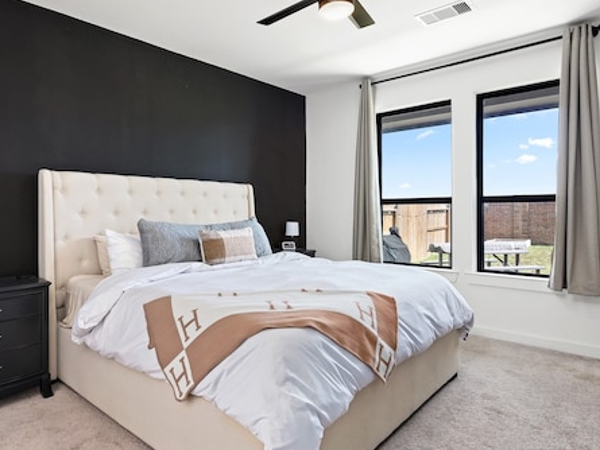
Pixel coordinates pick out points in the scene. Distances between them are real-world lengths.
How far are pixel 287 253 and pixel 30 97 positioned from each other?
2285 mm

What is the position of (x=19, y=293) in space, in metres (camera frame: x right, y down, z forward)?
(-1.69, 0.41, 2.34)

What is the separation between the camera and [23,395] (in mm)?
2472

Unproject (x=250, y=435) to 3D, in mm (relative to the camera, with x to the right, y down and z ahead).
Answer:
(-185, 763, 1489)

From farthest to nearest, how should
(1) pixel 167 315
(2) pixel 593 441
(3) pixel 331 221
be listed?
(3) pixel 331 221, (2) pixel 593 441, (1) pixel 167 315

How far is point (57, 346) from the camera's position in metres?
2.68

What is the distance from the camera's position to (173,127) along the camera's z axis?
3715mm

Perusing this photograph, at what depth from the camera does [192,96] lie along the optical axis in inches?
153

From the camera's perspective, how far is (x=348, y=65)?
426cm

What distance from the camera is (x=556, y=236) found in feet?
11.8

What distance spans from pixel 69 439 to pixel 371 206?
347 centimetres

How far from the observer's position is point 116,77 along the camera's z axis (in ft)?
10.7

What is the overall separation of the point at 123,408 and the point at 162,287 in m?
0.66

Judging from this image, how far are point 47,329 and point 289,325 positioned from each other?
188 cm

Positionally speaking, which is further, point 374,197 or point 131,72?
point 374,197

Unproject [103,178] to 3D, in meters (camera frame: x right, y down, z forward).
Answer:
(-1.52, -0.36, 3.03)

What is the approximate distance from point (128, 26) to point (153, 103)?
25.2 inches

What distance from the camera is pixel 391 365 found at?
192cm

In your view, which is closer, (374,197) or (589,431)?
(589,431)

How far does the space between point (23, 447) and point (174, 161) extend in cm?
249

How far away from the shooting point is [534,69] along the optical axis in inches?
148

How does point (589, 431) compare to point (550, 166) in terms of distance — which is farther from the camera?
point (550, 166)

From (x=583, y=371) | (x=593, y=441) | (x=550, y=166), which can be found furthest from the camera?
(x=550, y=166)
